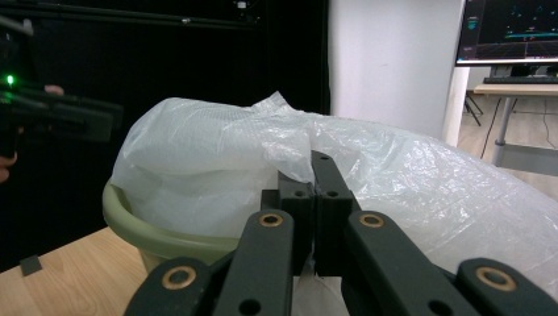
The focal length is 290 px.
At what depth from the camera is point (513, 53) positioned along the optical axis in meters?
1.409

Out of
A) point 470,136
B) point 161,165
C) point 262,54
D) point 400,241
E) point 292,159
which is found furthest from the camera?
point 470,136

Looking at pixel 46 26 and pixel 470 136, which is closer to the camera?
pixel 46 26

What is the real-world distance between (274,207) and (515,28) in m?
1.845

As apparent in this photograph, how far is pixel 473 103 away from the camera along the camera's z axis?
3.711 meters

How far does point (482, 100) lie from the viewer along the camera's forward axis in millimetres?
3744

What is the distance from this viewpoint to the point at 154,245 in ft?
0.425

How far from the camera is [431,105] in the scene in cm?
164.7

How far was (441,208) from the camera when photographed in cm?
12.5

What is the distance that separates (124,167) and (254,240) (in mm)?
118

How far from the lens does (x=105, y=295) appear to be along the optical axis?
35.6cm

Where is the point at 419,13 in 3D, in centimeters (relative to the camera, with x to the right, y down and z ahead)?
(76.3, -77.9, 154.0)

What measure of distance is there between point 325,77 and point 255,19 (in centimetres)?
47.6

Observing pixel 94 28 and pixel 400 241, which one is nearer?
pixel 400 241

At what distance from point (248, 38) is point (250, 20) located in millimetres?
93

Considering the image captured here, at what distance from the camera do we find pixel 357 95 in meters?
1.859

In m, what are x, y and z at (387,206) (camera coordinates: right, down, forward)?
(0.048, 0.021, 0.126)

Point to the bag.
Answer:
(407, 178)
